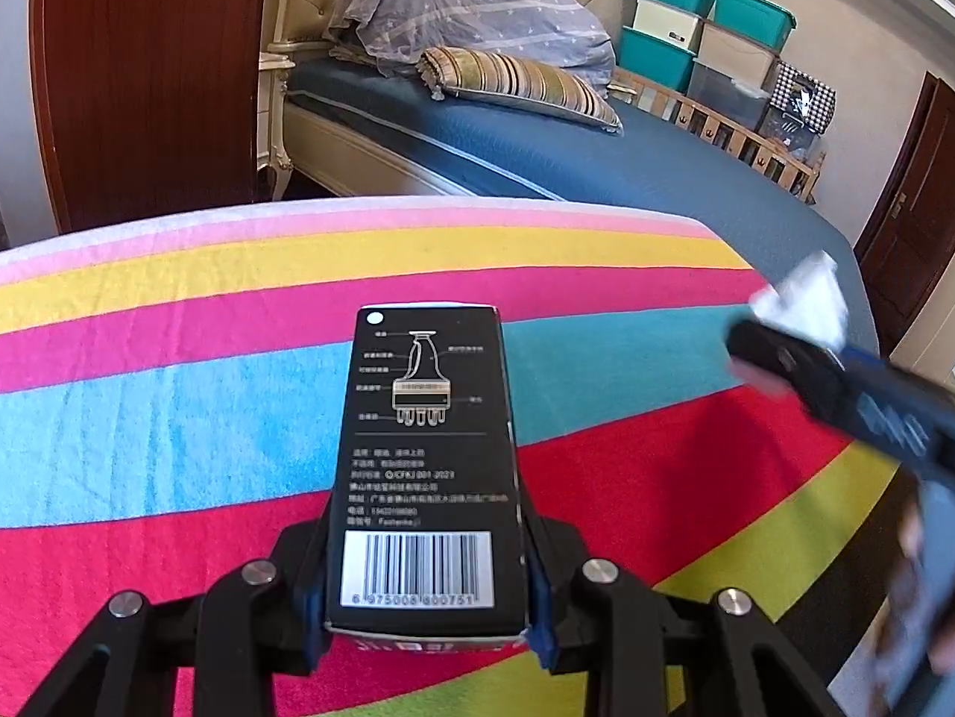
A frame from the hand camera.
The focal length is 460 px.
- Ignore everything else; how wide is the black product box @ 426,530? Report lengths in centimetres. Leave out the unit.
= 3.7
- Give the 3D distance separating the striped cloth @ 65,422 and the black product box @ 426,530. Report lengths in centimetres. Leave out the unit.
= 15.4
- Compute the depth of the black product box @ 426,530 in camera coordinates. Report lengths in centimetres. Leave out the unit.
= 8.4
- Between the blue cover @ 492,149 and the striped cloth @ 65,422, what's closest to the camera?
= striped cloth
